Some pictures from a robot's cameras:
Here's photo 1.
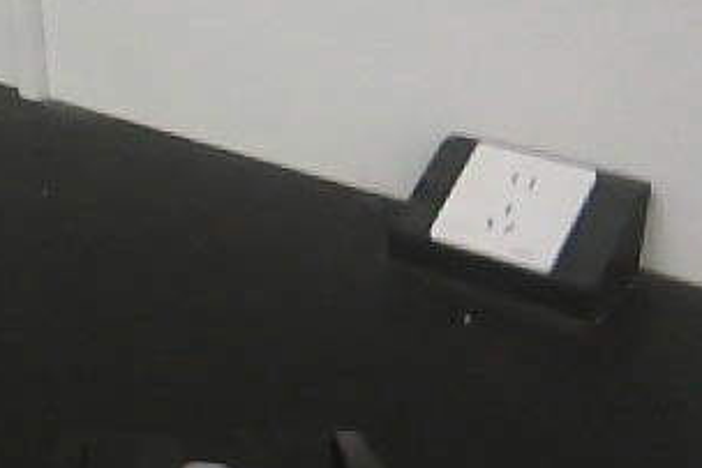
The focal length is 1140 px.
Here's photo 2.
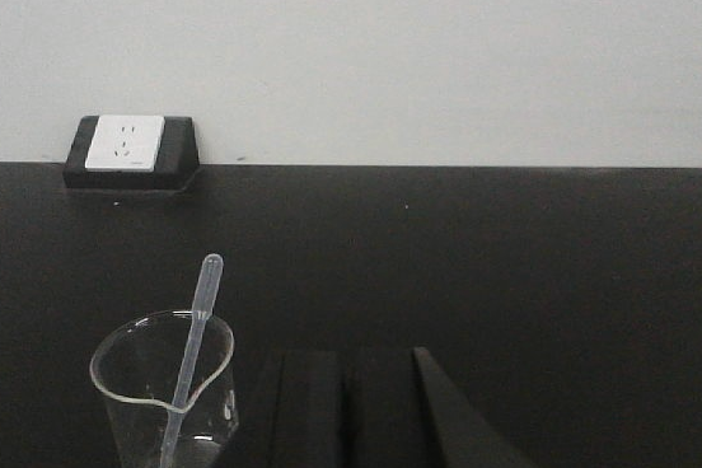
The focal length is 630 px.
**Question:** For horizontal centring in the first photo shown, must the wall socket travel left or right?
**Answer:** left

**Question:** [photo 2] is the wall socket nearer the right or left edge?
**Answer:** left

